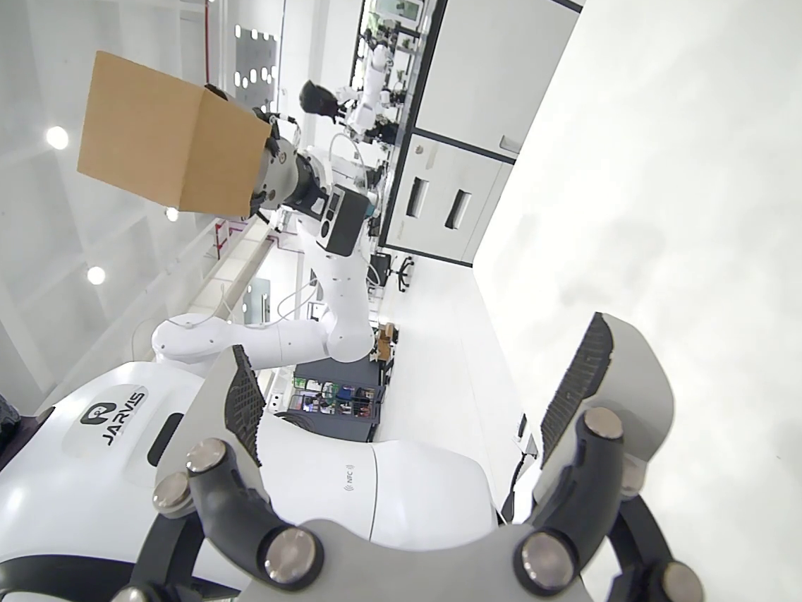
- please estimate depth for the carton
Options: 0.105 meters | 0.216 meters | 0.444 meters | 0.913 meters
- 0.216 meters
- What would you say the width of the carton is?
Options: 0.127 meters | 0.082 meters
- 0.082 meters
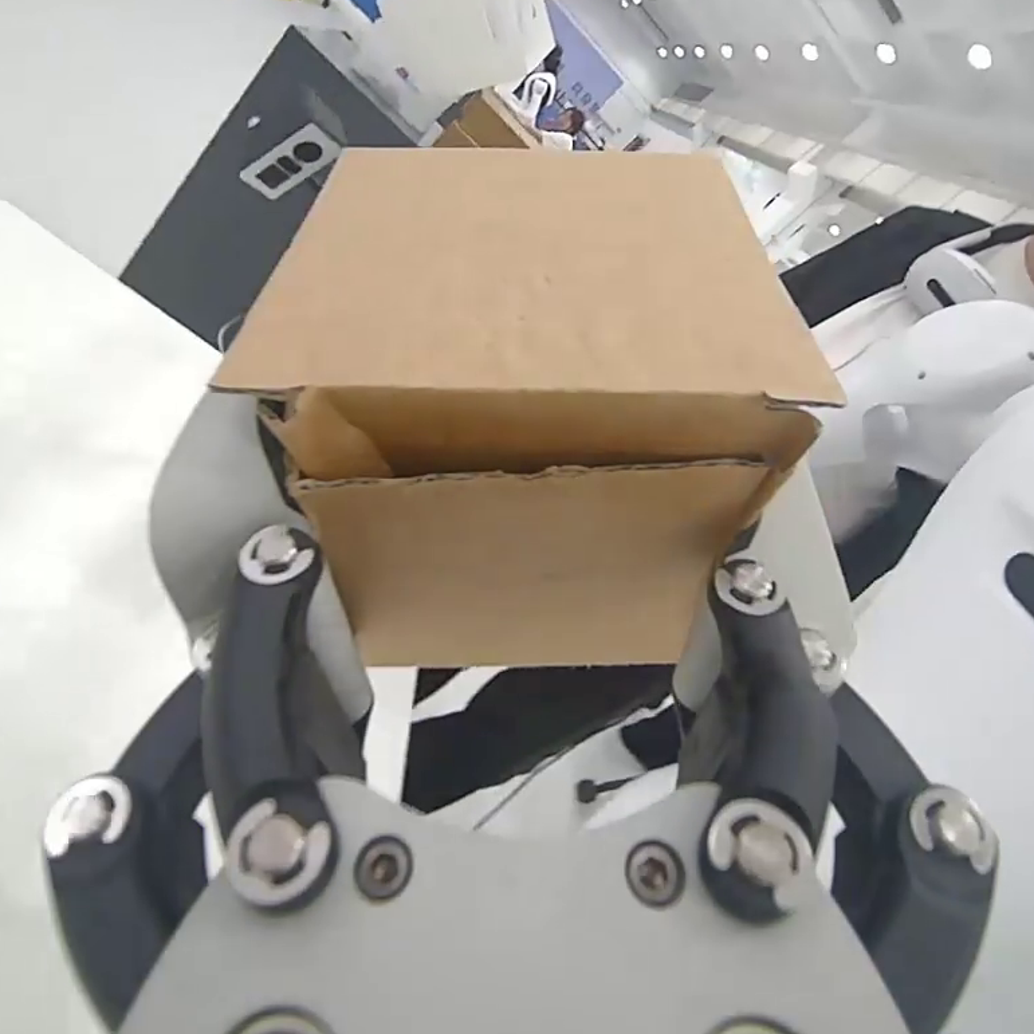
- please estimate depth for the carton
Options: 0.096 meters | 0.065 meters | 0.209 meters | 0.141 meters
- 0.096 meters
